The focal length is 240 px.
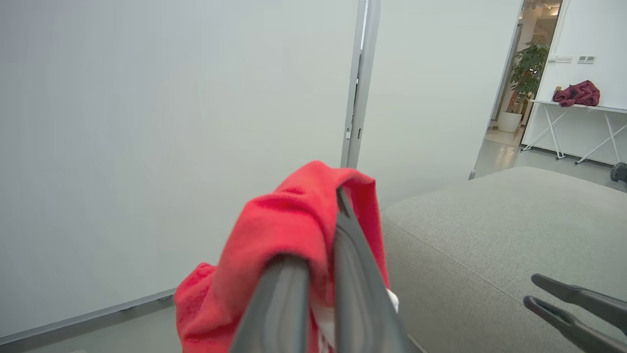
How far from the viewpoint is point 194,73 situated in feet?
1.665

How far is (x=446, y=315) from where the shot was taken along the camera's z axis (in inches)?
17.68

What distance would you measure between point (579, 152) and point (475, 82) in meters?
3.355

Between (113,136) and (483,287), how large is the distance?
757 mm

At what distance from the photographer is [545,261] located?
43.2 cm

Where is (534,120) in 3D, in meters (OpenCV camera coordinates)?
(3.225, -0.695, 3.412)

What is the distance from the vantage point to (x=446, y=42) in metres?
0.924

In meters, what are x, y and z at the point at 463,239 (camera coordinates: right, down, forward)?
(0.315, 0.151, 0.502)

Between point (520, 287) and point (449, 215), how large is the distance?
205mm

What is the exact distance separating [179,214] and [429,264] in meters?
0.586

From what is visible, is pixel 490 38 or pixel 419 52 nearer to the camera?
pixel 419 52

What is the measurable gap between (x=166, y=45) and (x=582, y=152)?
4604 millimetres

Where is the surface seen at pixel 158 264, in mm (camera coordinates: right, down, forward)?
(-398, 247, 593)

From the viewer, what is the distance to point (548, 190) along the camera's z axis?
0.779 metres

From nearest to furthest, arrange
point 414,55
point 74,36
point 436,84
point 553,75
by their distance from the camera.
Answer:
point 74,36
point 414,55
point 436,84
point 553,75

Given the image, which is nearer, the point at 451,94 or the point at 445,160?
the point at 451,94

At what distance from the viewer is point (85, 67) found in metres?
0.405

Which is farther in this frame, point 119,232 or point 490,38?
point 490,38

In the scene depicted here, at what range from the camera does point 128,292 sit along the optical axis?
572 millimetres

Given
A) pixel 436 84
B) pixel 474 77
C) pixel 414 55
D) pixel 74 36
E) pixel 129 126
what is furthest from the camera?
pixel 474 77

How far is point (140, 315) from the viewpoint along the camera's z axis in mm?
627

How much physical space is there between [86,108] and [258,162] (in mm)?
371

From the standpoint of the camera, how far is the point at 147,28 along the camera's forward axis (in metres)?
0.436
